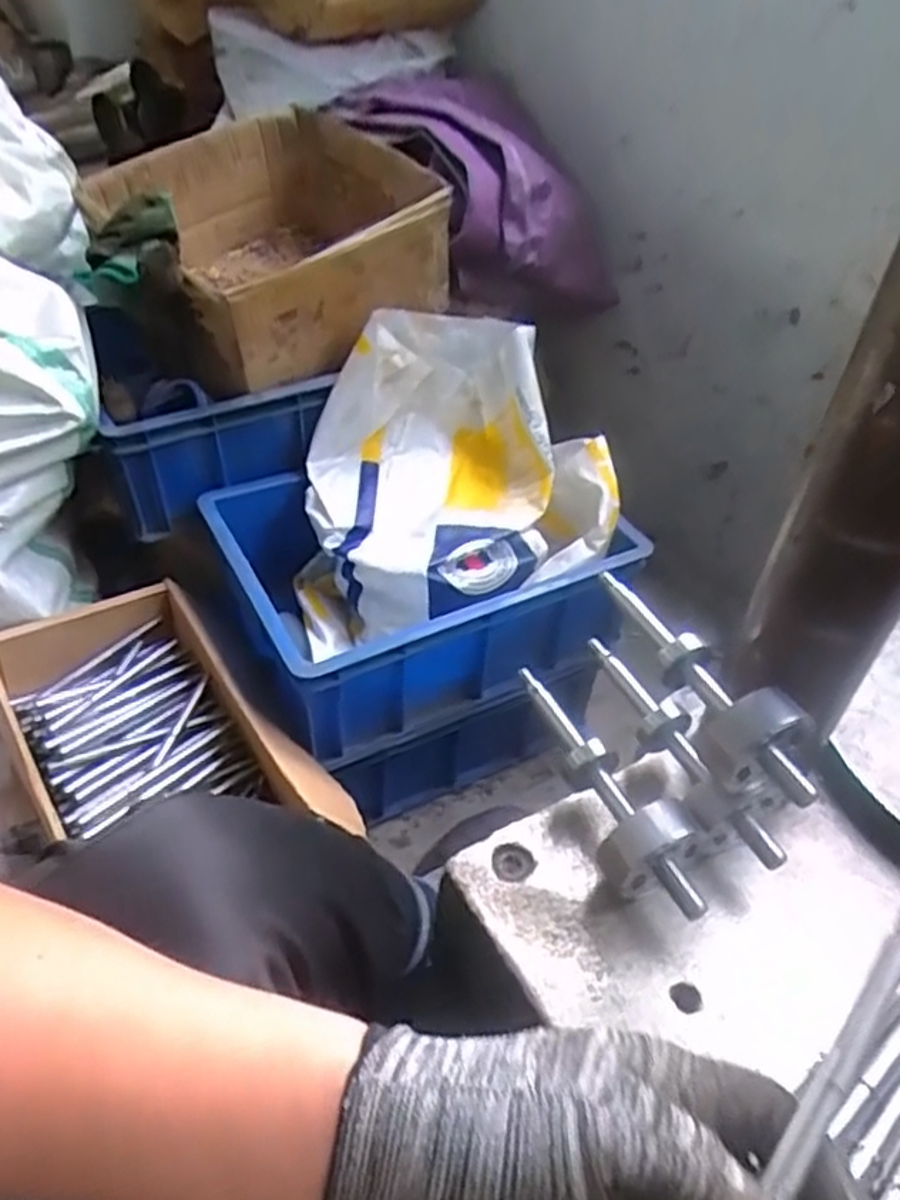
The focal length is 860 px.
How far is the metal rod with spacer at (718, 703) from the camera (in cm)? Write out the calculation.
Edges: (605, 574), (807, 805)
Physical size ≈ 15.5 cm
Size in pixels = √((807 − 605)² + (805 − 574)²) = 307 px
Distance = focal length × physical size ÷ size in pixels = 860 × 15.5 ÷ 307 = 43.4 cm
